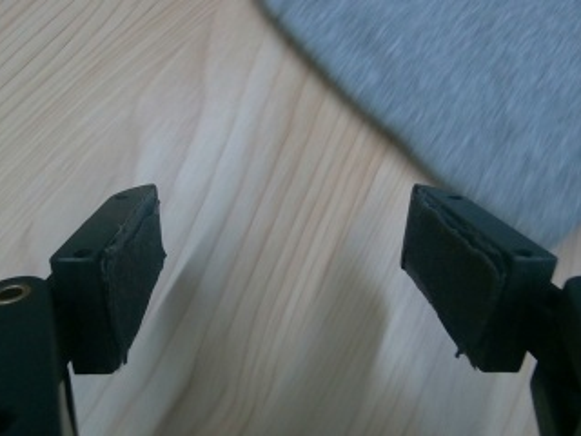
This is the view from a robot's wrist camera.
is the spot at pixel (189, 367) closer than 5 cm to the camera
True or false?
false
Which one is closer up, the spot at pixel (244, 173) or the spot at pixel (198, 49)? Answer in a sentence.
Pretty sure it's the spot at pixel (244, 173).
Find the distance between the spot at pixel (394, 171) and the camera. Answer in a sentence.
It's about 13.6 cm away.
Depth check: which is nearer the camera, the spot at pixel (8, 68) or the spot at pixel (86, 309)? Answer in a sentence.
The spot at pixel (86, 309) is closer.
How far from the camera would you say the spot at pixel (516, 355) is? Answer in a sentence.
It's roughly 7.7 cm from the lens.
How far is the spot at pixel (86, 309) to the spot at pixel (244, 173)? Answer in a sentence.
My estimate is 7.3 cm.
